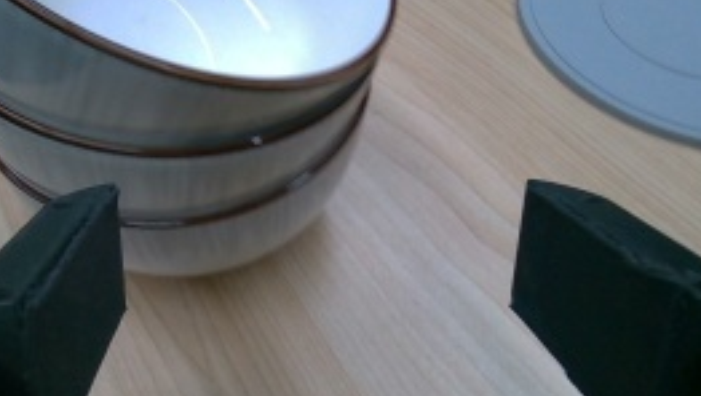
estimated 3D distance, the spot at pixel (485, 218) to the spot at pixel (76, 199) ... 7 inches
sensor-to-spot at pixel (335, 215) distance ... 9 inches
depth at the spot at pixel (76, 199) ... 3 inches
